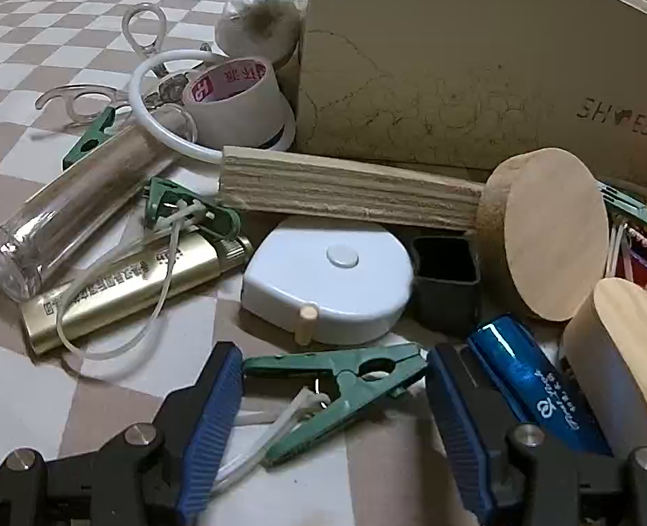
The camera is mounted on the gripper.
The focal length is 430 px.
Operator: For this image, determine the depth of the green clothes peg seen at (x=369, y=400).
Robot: around 10.7 cm
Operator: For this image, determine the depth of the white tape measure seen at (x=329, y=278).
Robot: around 13.2 cm
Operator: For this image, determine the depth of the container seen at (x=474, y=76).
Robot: around 17.5 cm
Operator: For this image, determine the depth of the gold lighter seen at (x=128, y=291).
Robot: around 11.8 cm
